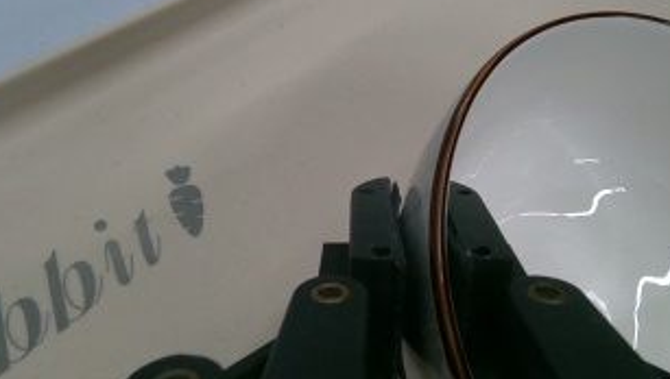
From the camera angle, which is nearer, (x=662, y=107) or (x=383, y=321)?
(x=383, y=321)

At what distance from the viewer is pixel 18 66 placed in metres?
0.14

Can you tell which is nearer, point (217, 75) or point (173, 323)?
point (173, 323)

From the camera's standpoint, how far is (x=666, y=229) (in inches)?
4.93

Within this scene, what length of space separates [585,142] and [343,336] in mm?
98

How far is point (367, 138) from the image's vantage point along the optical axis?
5.88 inches

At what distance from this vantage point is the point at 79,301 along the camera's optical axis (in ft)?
0.38

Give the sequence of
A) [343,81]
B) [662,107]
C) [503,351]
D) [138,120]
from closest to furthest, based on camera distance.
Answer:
[503,351]
[662,107]
[138,120]
[343,81]

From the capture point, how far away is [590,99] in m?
0.11

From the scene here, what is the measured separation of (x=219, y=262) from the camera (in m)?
0.13

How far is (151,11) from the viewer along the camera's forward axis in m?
0.14

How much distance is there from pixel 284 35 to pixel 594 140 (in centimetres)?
9.9

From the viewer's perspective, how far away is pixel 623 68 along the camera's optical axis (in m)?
0.10

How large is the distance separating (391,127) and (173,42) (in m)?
0.07

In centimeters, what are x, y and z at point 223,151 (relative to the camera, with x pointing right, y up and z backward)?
(-3.1, 1.1, -13.7)

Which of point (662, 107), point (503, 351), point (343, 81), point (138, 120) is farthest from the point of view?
point (343, 81)

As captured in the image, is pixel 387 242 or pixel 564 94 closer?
pixel 387 242

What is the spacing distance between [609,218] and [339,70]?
9.5cm

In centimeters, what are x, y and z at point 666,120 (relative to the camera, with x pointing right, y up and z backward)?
(8.1, 1.7, -11.0)

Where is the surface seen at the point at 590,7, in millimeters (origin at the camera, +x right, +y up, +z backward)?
(110, 79, -197)

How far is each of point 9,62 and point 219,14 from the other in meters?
0.06

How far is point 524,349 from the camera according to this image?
0.06 metres

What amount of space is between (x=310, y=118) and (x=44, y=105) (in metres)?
0.07
